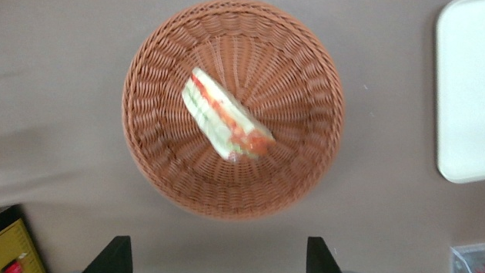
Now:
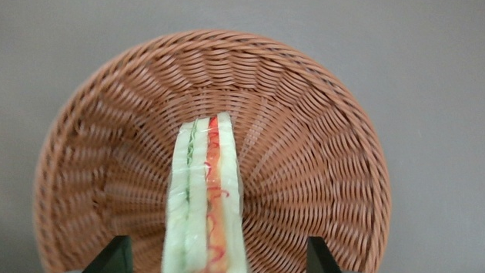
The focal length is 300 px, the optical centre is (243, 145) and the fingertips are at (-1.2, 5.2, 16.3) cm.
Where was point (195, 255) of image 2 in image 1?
[224, 134]
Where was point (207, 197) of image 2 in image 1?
[215, 110]
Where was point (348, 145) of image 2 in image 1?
[296, 43]
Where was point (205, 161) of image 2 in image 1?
[202, 97]
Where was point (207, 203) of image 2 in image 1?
[216, 112]
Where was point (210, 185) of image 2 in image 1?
[212, 104]
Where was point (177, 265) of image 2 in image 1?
[220, 143]
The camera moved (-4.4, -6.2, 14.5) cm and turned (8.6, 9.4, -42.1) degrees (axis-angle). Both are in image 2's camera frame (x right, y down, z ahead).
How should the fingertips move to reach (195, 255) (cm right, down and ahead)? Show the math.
In image 1: (224, 134)
Lens distortion: small
Without the rotation = (224, 134) rotated by (-8.6, -9.4, 42.1) degrees = (174, 148)
Parallax in y = 148 − 255 = -107 px
Pixels from centre = 148 − 145 = 3 px
Depth = (focal length × move down − pixels from centre × move ahead) / parallax = (300 × (-6.2) − 3 × 14.5) / (-107) = (-1860 − 43.5) / (-107) = -1903.5 / (-107) = 17.8 cm
Right of the camera = (x − centre x) × depth / focal length = (195 − 243) × 17.8 / 300 = -2.8 cm
Down from the camera = (y − centre y) × depth / focal length = (255 − 145) × 17.8 / 300 = 6.5 cm
Offset = (right, down, depth) − fingertips = (-2.8, 6.5, 17.8) − (-1.2, 5.2, 16.3) = (-1.6, 1.3, 1.5) cm
Is that point where the fingertips would close? maybe
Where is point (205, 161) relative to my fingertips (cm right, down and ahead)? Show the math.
In image 1: (202, 97)
Lens distortion: small
Without the rotation = (202, 97) rotated by (-8.6, -9.4, 42.1) degrees = (184, 105)
Parallax in y = 105 − 161 = -56 px
Pixels from centre = 105 − 145 = -40 px
Depth = (focal length × move down − pixels from centre × move ahead) / parallax = (300 × (-6.2) − (-40) × 14.5) / (-56) = (-1860 − (-580)) / (-56) = -1280 / (-56) = 22.9 cm
Right of the camera = (x − centre x) × depth / focal length = (205 − 243) × 22.9 / 300 = -2.9 cm
Down from the camera = (y − centre y) × depth / focal length = (161 − 145) × 22.9 / 300 = 1.2 cm
Offset = (right, down, depth) − fingertips = (-2.9, 1.2, 22.9) − (-1.2, 5.2, 16.3) = (-1.7, -4.0, 6.6) cm
Is that point where the fingertips would close? no
